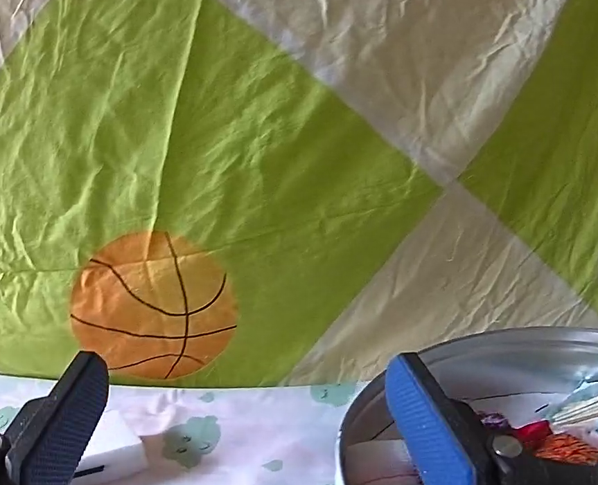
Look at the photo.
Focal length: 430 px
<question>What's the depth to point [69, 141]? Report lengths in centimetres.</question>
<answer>Around 29.6 cm.</answer>
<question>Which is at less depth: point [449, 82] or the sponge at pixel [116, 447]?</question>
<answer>The sponge at pixel [116, 447].</answer>
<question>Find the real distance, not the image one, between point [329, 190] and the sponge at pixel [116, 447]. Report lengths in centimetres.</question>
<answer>Around 24.0 cm.</answer>
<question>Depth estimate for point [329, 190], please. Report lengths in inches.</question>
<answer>Around 12.6 in.</answer>
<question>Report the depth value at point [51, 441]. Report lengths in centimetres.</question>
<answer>Around 7.2 cm.</answer>
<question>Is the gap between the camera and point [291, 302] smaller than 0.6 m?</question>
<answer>Yes.</answer>
